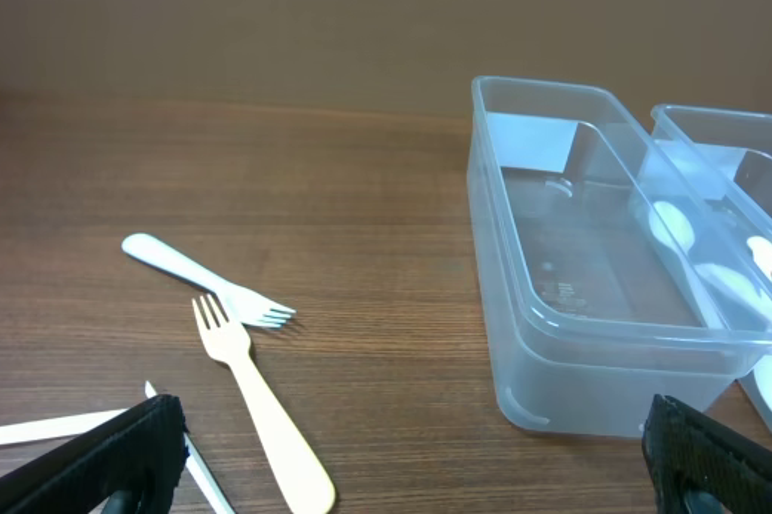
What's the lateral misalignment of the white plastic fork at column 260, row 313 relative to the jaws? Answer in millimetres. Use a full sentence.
The arm's lateral step to align the jaws with the white plastic fork at column 260, row 313 is 104mm left.
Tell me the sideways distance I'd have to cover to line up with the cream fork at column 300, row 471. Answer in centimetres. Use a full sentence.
Relative to the jaws, the side-to-side position of the cream fork at column 300, row 471 is 5.8cm left.
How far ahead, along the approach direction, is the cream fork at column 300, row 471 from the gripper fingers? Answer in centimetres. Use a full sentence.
Moving straight along its axis, the tool tip reaches the level of the cream fork at column 300, row 471 after 9.5cm.
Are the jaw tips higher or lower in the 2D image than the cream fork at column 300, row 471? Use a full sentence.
In the 2D image, the jaw tips appear higher than the cream fork at column 300, row 471.
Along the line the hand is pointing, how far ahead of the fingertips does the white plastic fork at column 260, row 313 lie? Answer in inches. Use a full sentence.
The approach-axis offset between the TCP and the white plastic fork at column 260, row 313 is 7.7in.
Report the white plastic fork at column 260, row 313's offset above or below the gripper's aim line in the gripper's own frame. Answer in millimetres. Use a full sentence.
In the gripper frame, the vertical correction needed to align with the white plastic fork at column 260, row 313 is 107mm down.
